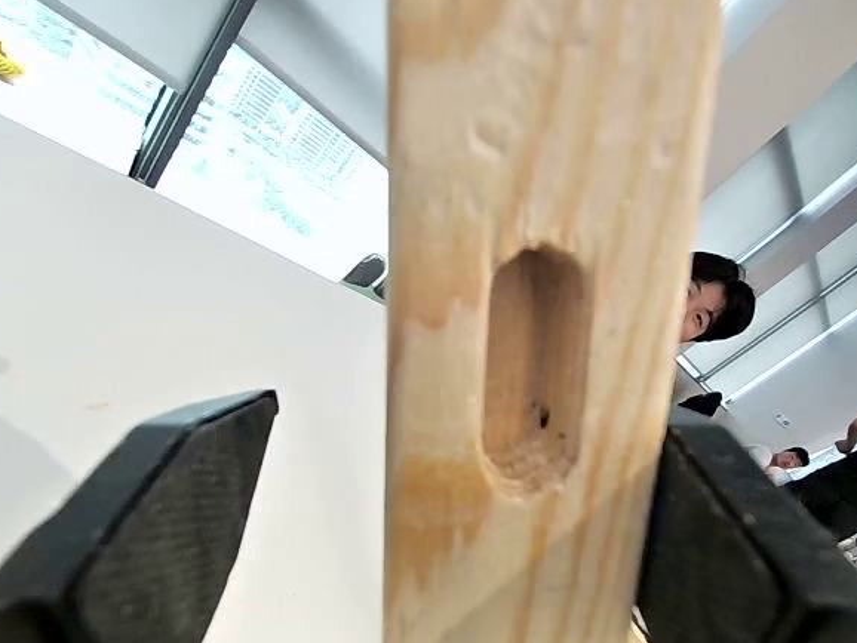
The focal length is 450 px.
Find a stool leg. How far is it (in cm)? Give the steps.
Pixel: (547, 362)
Edges: (389, 345), (675, 347)
Size in pixels = √((675 − 389)² + (347 − 345)²) = 286 px
True size ≈ 4.2 cm
Depth = focal length × true size / size in pixels = 450 × 4.2 / 286 = 6.6 cm
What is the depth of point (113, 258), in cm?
36.5
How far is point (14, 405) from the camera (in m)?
0.24
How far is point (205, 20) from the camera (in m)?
1.09
